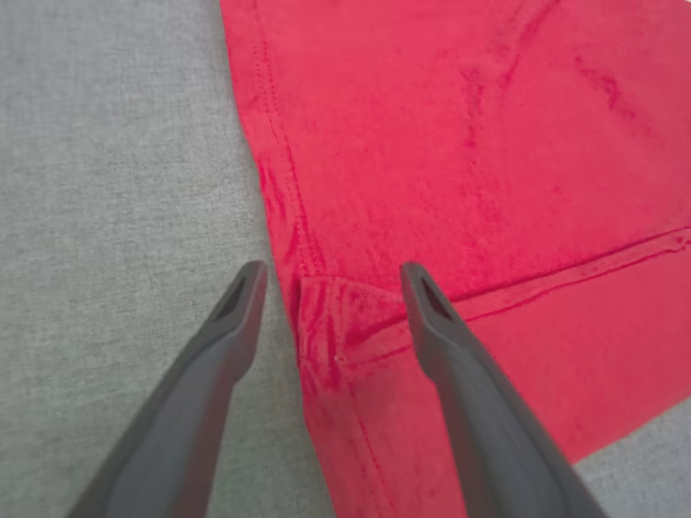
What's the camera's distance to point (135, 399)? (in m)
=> About 0.12 m from the camera.
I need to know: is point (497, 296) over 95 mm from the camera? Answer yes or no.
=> Yes.
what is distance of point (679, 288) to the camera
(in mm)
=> It's roughly 163 mm from the lens.
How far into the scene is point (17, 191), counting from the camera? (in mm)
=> 127 mm.
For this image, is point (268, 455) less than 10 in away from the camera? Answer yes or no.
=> Yes.
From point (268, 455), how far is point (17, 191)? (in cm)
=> 13 cm
